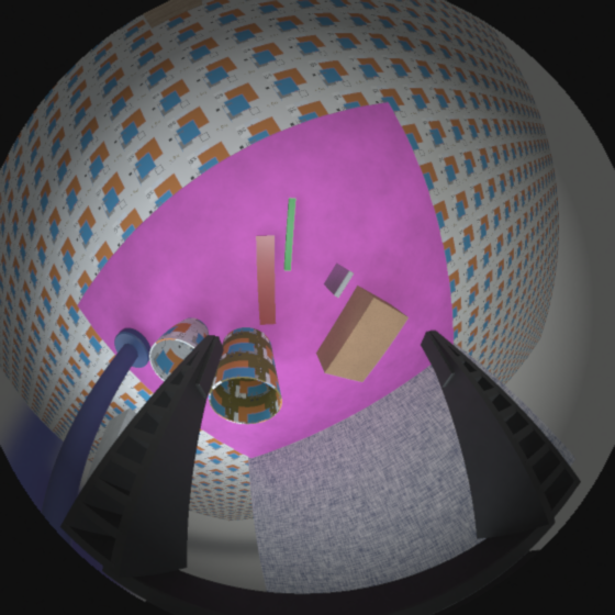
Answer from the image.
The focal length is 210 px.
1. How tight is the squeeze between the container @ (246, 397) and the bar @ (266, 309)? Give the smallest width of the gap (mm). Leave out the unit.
14
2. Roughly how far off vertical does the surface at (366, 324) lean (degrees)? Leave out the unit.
89
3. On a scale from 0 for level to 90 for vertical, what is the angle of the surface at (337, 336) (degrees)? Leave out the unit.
90
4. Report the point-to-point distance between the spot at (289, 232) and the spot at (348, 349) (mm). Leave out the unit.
219
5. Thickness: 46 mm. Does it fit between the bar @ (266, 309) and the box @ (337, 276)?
Yes.
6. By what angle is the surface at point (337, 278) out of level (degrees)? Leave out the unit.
89
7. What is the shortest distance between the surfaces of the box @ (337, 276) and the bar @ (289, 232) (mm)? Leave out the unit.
66
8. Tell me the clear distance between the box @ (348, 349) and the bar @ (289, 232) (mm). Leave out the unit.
127
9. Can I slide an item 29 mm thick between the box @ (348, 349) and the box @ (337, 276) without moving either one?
Yes.
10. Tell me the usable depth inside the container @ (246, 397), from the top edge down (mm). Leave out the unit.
130
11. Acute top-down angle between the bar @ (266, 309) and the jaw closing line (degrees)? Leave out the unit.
88
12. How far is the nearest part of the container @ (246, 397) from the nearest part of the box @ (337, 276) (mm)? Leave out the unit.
139
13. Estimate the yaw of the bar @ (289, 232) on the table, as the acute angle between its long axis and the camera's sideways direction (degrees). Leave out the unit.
85
